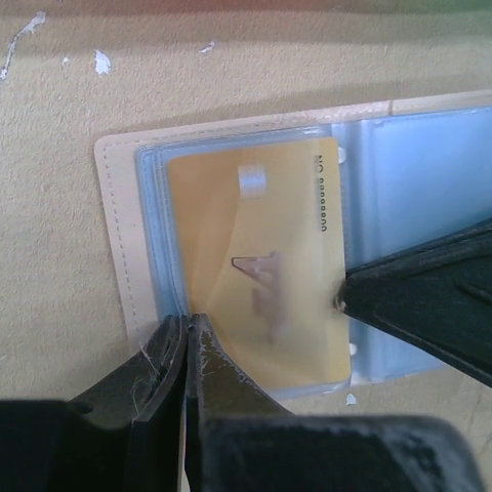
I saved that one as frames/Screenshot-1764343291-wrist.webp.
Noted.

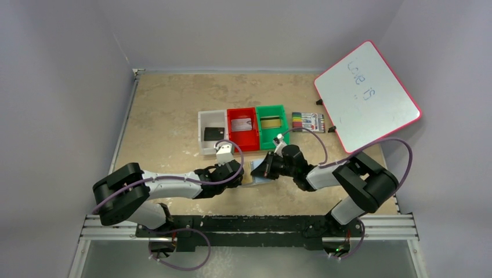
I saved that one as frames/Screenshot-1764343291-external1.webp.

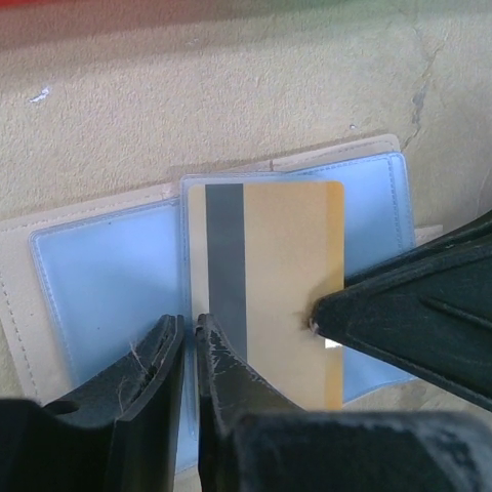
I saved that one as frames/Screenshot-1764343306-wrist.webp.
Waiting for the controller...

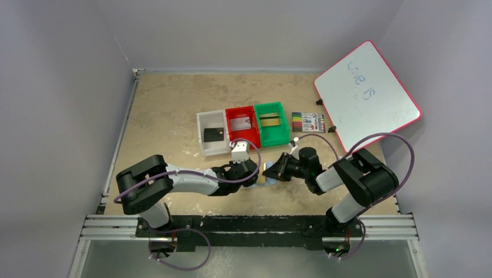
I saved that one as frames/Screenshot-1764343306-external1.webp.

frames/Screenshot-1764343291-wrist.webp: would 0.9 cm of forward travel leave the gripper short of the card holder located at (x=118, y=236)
yes
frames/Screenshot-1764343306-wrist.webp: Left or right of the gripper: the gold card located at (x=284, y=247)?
It's right for the gold card located at (x=284, y=247).
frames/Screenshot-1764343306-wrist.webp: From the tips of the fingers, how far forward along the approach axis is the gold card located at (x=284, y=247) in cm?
Estimated 2.3 cm.
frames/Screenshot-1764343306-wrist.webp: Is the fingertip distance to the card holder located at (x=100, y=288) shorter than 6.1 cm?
yes
